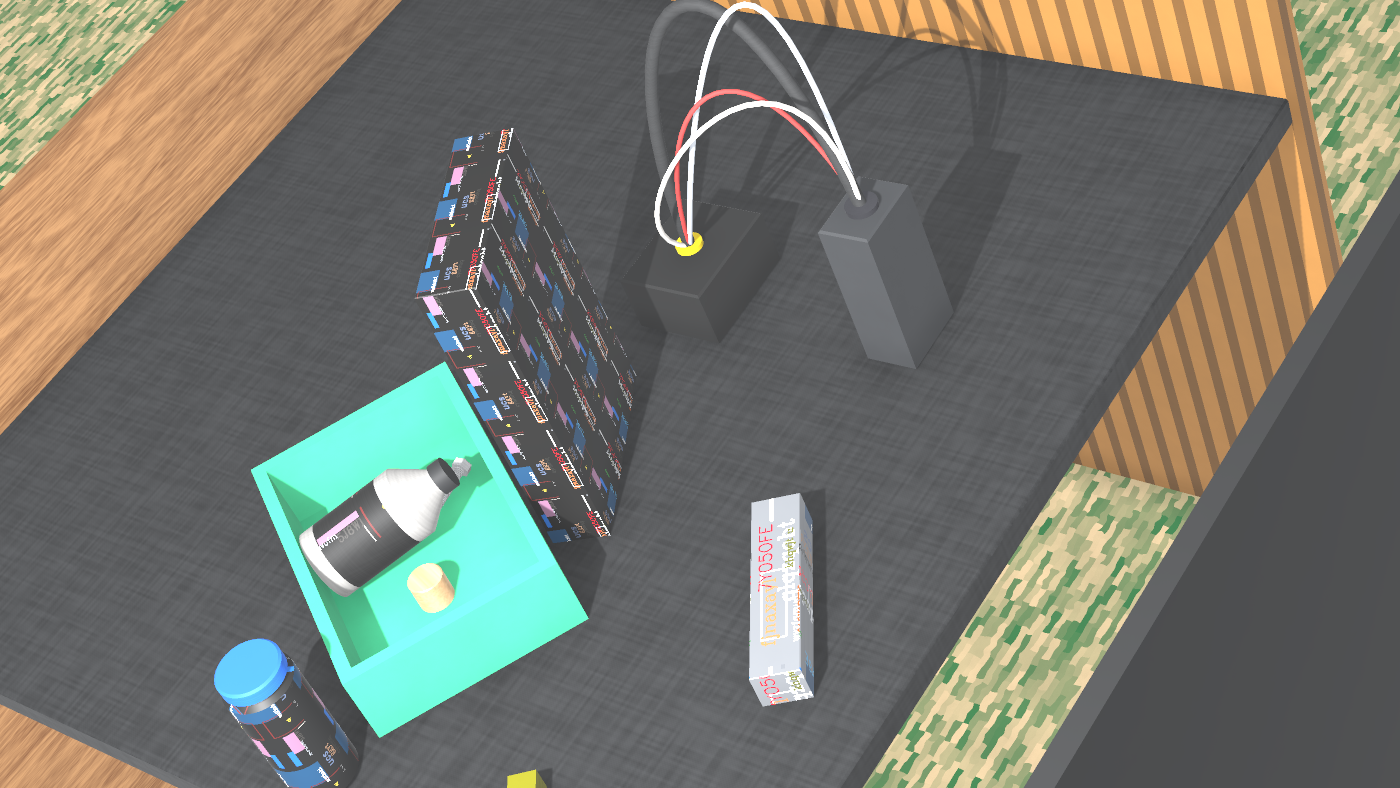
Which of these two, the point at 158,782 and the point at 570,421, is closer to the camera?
the point at 570,421

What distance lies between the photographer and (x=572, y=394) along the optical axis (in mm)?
2102

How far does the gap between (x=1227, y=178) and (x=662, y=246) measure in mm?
512

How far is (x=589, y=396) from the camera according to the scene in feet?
7.024

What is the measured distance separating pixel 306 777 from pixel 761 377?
53.7 centimetres

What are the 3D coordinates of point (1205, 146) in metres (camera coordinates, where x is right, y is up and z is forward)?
(0.455, 0.223, 2.232)

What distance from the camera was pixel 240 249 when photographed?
2.603m

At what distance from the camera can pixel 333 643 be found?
2.052 metres

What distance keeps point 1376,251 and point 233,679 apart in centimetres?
95.2

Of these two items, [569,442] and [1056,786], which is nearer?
[1056,786]

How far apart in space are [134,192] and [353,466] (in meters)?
0.505

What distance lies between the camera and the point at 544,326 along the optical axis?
2.062 m

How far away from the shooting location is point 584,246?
2.421 meters

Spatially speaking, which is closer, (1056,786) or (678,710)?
(1056,786)

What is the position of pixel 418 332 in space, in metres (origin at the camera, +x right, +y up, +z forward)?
(-0.274, 0.060, 2.414)

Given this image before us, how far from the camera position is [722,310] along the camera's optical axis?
7.391 feet

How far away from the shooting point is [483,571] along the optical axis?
2156mm

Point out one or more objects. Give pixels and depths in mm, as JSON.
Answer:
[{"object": "bottle", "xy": [377, 525], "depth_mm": 2134}, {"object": "jar", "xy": [285, 717], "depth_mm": 1961}]
